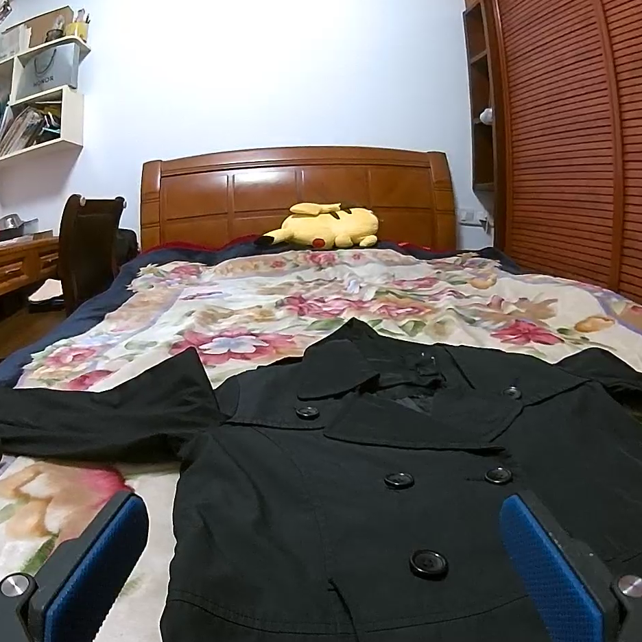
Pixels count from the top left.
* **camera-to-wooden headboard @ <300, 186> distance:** 1.8 meters
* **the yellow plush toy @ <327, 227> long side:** 0.4 meters
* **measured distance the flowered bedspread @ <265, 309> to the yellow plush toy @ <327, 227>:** 0.8 meters
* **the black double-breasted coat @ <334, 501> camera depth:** 0.3 meters
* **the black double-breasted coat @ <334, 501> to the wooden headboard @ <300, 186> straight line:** 1.7 meters
